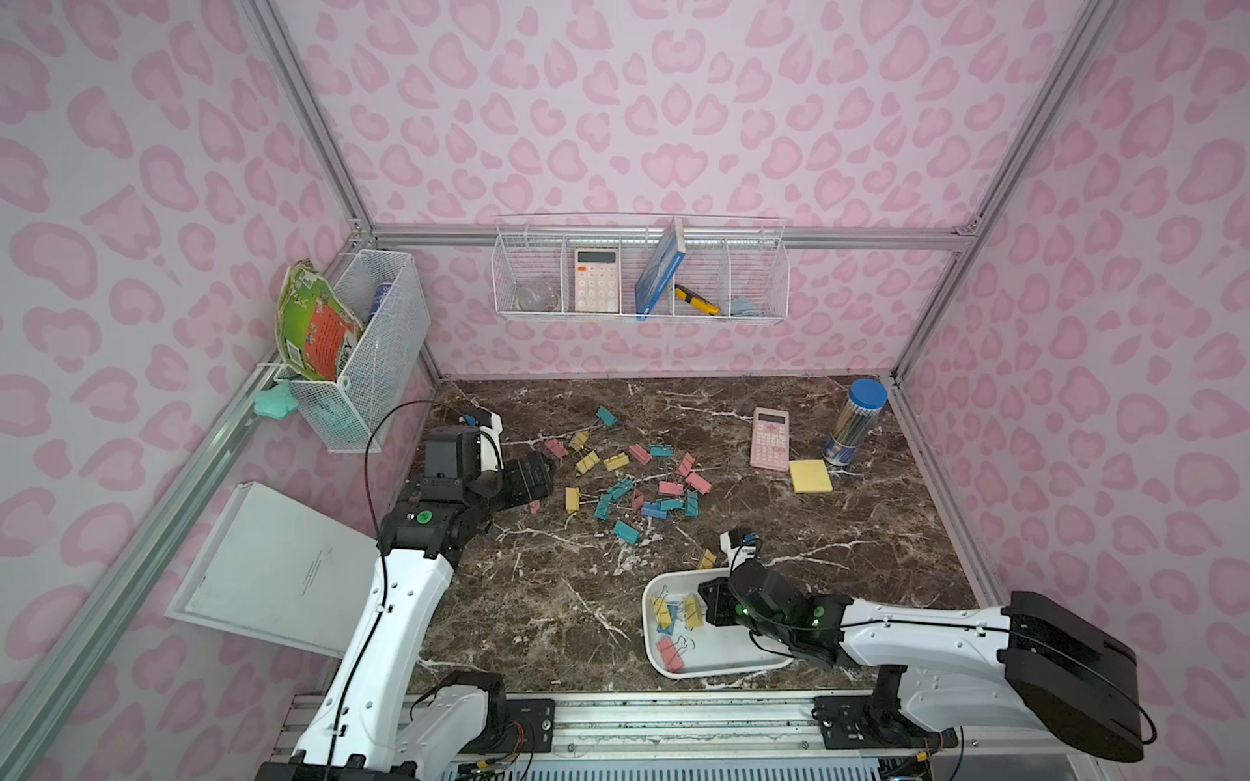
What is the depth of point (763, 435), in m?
1.092
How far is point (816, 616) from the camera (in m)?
0.628
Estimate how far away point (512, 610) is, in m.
0.870
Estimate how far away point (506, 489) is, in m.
0.664
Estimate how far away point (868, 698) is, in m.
0.767
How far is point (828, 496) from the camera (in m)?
1.009
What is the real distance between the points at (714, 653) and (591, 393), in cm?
64.4
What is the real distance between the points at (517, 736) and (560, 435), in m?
0.584
